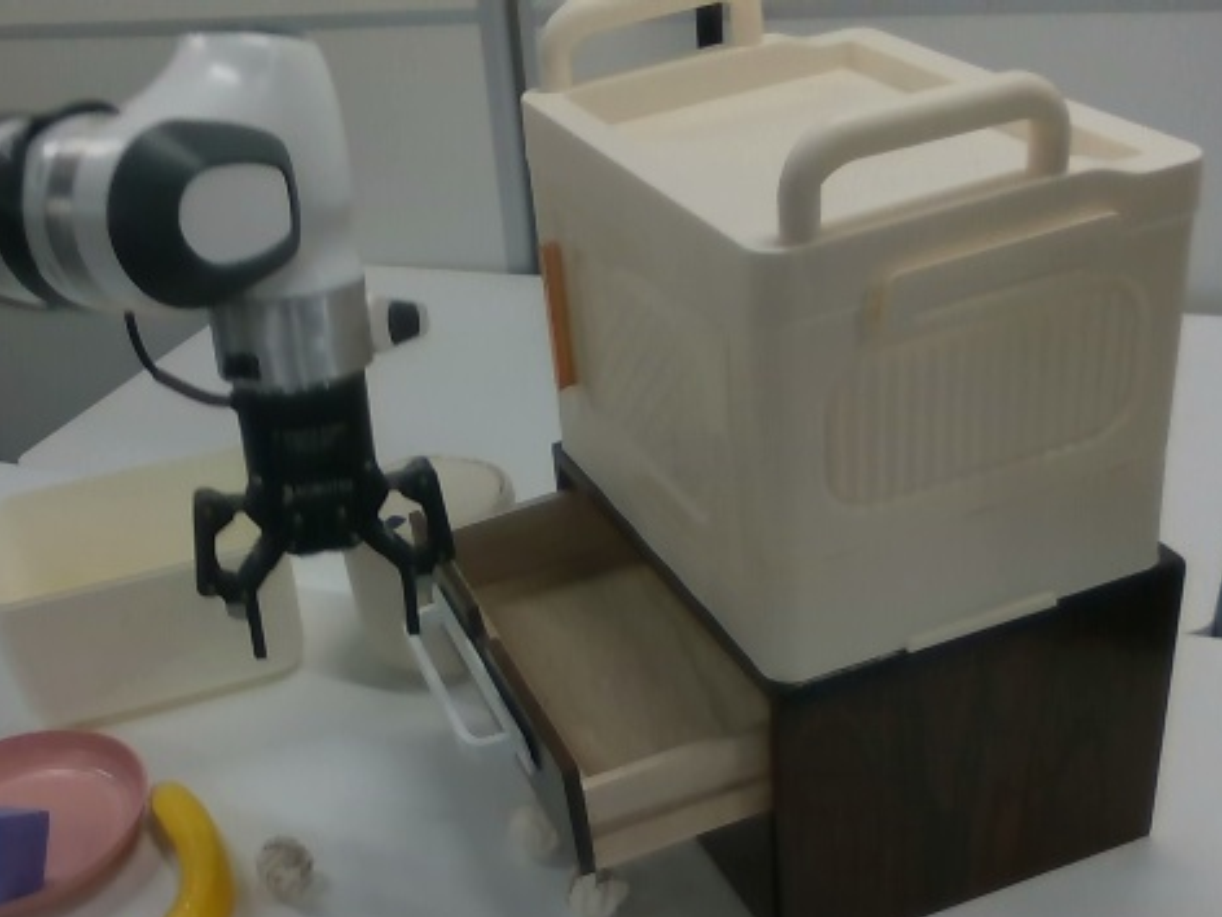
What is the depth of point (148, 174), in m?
0.728
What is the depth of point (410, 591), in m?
0.932
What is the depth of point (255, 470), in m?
0.880
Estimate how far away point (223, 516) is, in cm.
90.2
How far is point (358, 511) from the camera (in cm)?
90.2
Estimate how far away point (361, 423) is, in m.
0.878
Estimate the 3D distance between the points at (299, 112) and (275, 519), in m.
0.226
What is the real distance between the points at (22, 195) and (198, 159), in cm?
9.4
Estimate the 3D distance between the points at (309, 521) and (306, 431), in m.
0.066
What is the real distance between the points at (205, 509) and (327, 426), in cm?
8.9
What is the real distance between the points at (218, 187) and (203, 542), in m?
0.223
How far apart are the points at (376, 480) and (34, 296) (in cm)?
21.2
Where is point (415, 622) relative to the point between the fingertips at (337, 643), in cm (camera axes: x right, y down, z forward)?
4.7, -1.2, -0.7
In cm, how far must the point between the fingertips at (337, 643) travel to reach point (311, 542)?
7.1
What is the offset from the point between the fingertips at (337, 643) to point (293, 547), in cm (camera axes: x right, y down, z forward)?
-2.2, -5.6, -3.8
